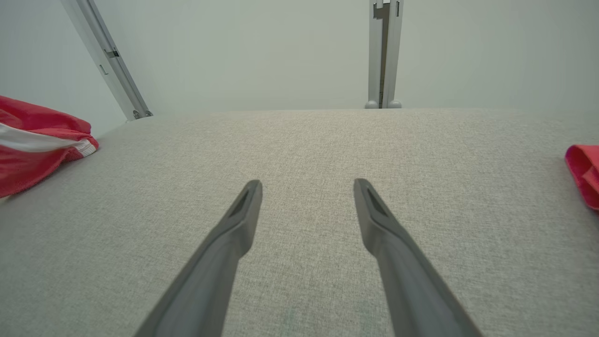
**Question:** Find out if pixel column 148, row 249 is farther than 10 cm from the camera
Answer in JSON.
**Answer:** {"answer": true}

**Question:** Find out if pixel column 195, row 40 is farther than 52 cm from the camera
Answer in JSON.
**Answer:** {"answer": true}

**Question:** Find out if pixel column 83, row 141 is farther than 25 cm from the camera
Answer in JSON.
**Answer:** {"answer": true}

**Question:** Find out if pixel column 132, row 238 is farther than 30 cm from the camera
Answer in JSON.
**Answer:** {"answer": false}

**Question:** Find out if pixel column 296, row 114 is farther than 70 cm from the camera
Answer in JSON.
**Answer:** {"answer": false}

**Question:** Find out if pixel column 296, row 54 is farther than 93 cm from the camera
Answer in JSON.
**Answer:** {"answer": false}

